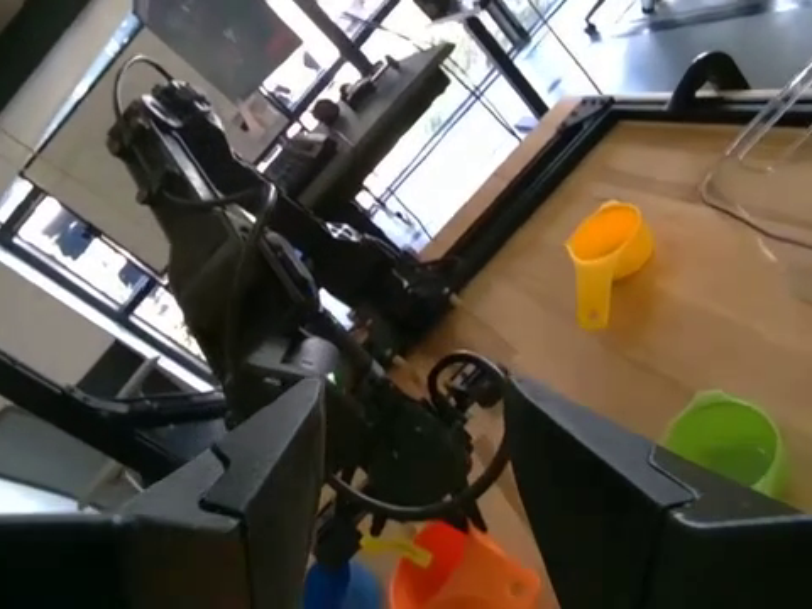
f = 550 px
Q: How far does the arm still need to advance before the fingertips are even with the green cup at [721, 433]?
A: Approximately 7.8 inches
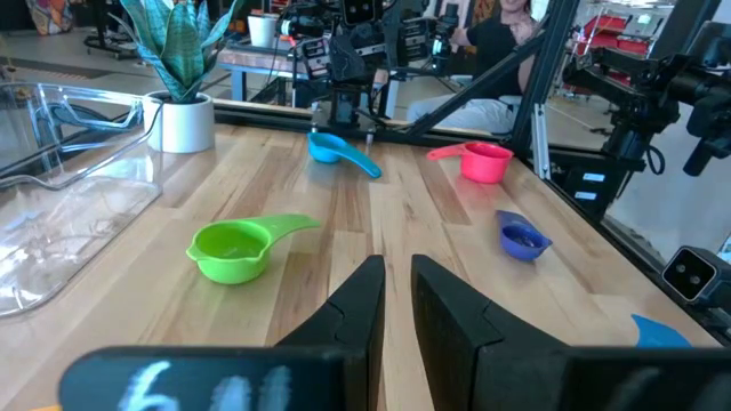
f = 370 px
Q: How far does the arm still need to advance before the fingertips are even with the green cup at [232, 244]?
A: Approximately 8.6 inches
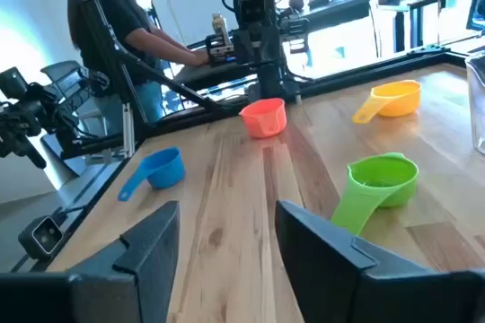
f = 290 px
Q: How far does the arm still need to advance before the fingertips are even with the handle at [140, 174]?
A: Approximately 14.1 inches
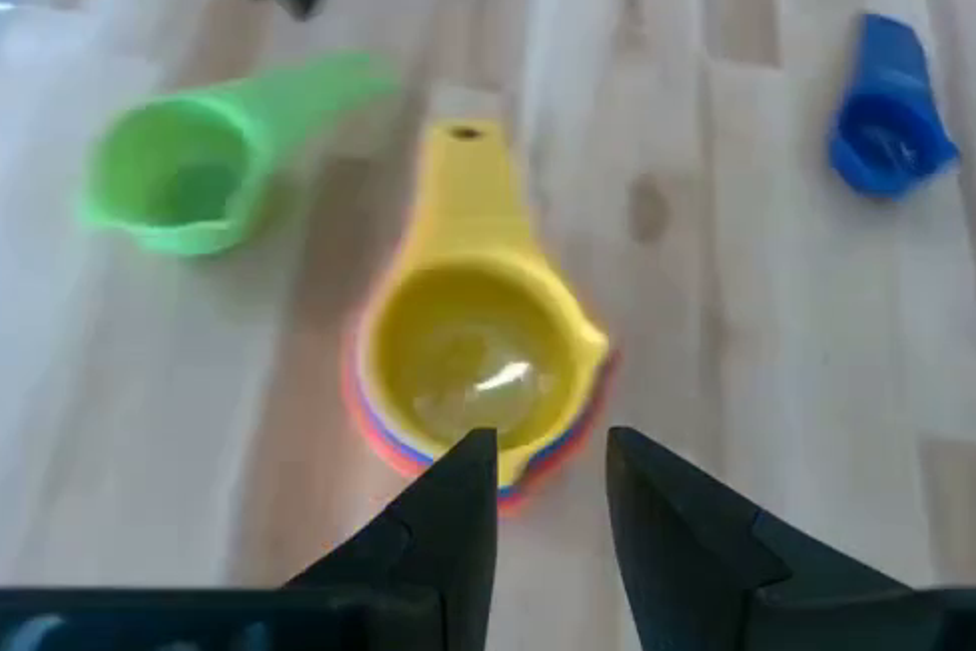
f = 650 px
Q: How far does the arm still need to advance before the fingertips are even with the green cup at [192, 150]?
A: Approximately 7.3 inches
